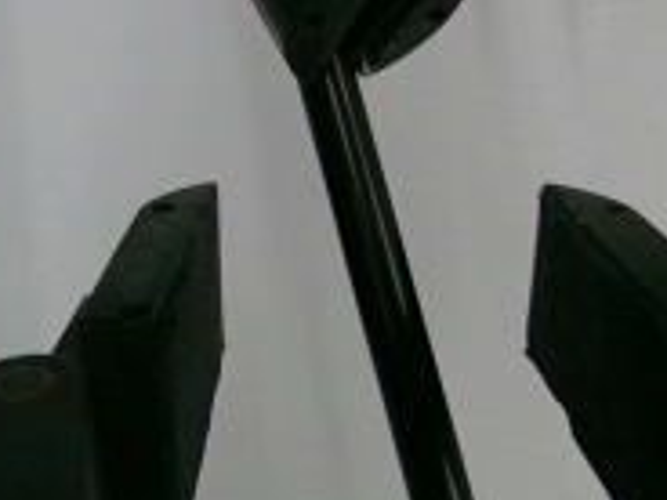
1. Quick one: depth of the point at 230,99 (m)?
0.223 meters, roughly.
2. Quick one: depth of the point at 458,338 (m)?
0.280 meters, roughly.
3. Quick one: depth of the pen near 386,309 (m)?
0.096 meters, roughly.
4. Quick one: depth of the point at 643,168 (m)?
0.355 meters, roughly.
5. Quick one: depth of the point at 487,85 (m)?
0.292 meters, roughly.
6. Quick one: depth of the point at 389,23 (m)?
0.093 meters, roughly.
